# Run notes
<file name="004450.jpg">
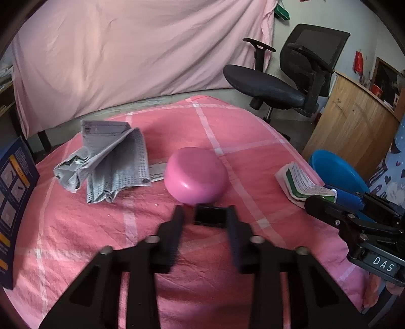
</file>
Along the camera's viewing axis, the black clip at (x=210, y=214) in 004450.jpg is 4.5 inches out.
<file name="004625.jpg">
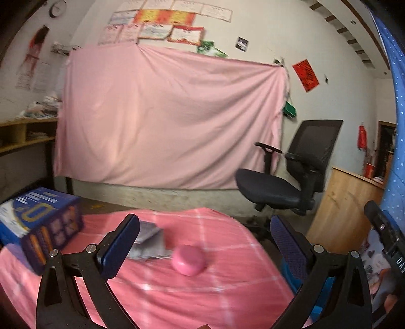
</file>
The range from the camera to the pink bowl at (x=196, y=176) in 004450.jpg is 4.8 inches.
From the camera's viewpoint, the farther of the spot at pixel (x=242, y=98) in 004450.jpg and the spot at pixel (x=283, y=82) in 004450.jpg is the spot at pixel (x=242, y=98) in 004450.jpg.
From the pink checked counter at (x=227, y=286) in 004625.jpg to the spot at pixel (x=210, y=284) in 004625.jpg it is 1.1 inches.
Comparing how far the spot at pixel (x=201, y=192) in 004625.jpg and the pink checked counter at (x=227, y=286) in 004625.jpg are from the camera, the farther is the spot at pixel (x=201, y=192) in 004625.jpg.
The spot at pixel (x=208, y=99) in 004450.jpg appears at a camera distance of 10.0 inches.
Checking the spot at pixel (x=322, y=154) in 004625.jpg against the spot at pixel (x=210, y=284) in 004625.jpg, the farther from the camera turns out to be the spot at pixel (x=322, y=154) in 004625.jpg.
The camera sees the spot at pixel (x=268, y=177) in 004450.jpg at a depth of 6.1 inches.
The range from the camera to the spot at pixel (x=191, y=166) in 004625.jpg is 45.1 inches.
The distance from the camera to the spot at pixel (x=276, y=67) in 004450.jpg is 37.0 inches.
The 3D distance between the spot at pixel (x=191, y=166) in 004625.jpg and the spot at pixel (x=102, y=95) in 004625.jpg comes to 34.9 inches.
